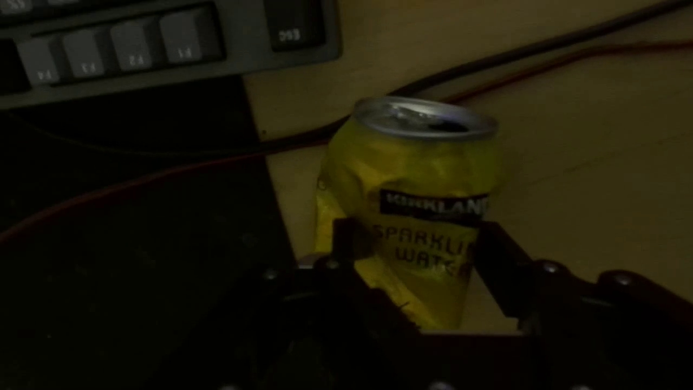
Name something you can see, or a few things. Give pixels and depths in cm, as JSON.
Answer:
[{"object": "can", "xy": [427, 168], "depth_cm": 13.8}]

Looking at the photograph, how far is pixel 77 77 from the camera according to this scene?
0.15 metres

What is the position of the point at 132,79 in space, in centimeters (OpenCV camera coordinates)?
(-7.9, -4.4, 14.8)

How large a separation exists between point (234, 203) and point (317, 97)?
0.232 feet

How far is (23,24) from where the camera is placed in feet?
0.47

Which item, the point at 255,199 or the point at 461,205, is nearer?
the point at 461,205

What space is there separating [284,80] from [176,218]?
3.77 inches

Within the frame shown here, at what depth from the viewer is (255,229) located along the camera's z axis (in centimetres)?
20.9

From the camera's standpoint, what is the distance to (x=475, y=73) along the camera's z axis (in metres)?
0.17

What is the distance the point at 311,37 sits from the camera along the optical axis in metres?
0.13

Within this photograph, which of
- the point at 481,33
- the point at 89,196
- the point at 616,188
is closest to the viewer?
the point at 481,33

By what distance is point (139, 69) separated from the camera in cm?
14.1

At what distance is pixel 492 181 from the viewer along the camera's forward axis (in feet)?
0.47

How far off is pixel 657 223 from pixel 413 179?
0.14 meters

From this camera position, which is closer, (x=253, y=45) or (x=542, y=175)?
(x=253, y=45)

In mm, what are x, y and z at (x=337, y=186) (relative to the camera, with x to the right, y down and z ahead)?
(-4, -4, 155)

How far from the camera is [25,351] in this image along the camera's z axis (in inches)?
10.70

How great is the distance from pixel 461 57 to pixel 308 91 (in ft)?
0.22
